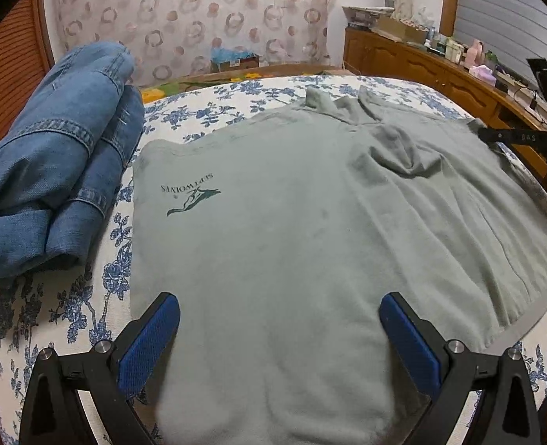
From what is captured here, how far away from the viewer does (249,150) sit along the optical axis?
7.31 inches

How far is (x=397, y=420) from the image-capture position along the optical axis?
2.64 inches

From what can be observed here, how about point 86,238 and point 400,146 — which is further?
point 400,146

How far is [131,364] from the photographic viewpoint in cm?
5.9

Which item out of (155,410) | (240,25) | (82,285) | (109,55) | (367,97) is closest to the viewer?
(155,410)

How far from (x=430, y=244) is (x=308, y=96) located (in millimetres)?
193

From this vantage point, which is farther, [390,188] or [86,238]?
[390,188]

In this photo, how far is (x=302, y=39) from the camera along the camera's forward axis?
1.512 meters

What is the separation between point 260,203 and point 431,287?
0.373ft

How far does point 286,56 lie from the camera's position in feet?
5.267

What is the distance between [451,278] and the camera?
0.371 feet

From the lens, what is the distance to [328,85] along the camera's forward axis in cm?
28.7

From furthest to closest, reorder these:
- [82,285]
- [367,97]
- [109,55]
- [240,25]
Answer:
[240,25], [367,97], [109,55], [82,285]

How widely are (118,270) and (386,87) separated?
39.9 centimetres

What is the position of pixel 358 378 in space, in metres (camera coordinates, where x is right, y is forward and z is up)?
(0.035, 0.082, -0.065)

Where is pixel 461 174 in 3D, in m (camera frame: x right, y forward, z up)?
(0.172, 0.171, 0.046)

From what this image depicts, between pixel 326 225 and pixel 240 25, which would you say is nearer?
pixel 326 225

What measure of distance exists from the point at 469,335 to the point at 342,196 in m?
0.119

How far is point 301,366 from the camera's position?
8.9 centimetres

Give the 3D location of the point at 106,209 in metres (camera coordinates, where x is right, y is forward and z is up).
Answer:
(-0.115, 0.138, 0.010)

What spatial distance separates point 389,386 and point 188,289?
106 mm

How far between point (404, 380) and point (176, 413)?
0.100 meters

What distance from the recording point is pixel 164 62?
139.2 centimetres
